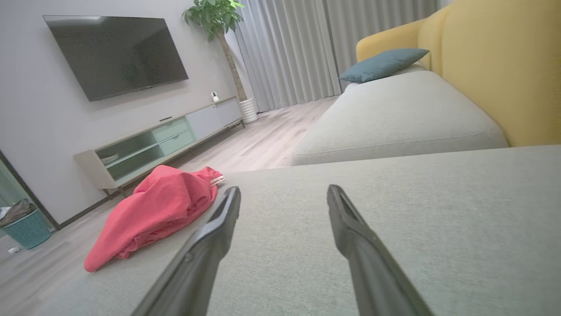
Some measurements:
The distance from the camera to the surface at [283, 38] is 141in.
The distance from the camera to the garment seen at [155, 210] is 14in.
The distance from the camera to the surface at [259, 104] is 171in.
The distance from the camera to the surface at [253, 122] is 141in.
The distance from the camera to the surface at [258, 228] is 12in.
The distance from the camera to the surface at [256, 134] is 106in.
